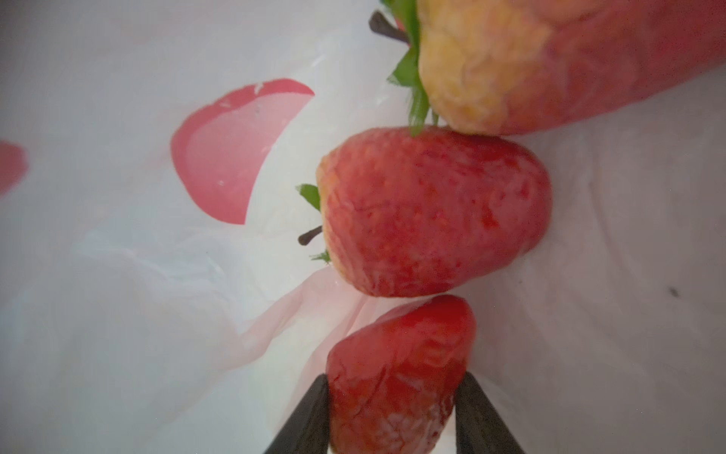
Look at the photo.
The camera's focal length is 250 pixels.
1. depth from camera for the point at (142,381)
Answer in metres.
The depth is 0.187 metres.
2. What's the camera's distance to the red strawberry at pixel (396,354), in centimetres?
The red strawberry at pixel (396,354) sits about 7.8 centimetres away.
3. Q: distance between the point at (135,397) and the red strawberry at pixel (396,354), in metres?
Just about 0.227 metres.
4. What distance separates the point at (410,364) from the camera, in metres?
Roughly 0.077 metres from the viewpoint.
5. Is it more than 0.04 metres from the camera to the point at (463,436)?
yes
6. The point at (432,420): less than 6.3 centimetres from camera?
no
